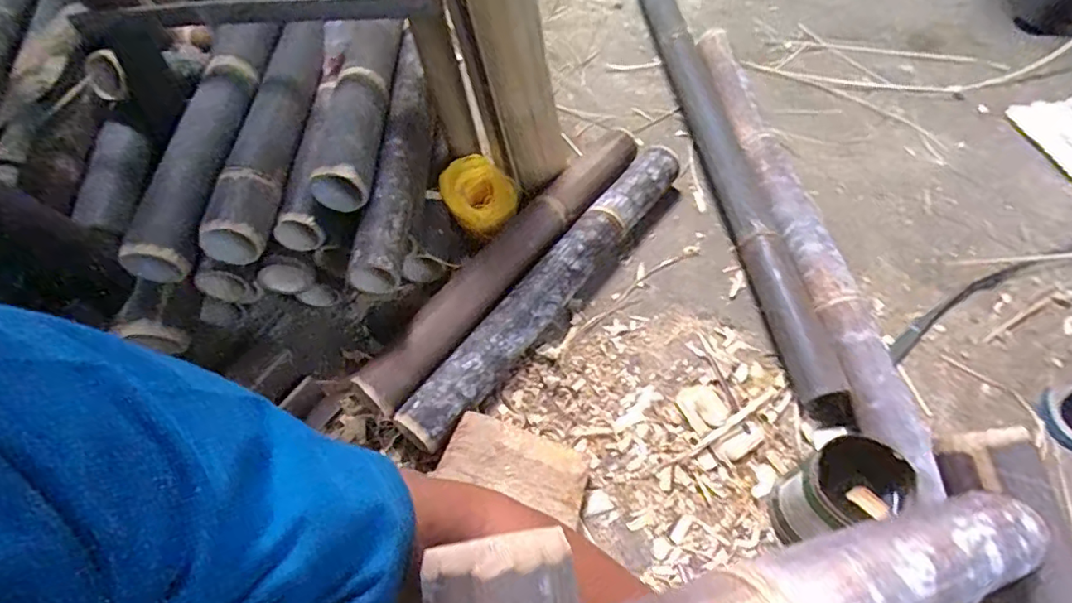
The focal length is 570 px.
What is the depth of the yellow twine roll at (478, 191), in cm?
92.9
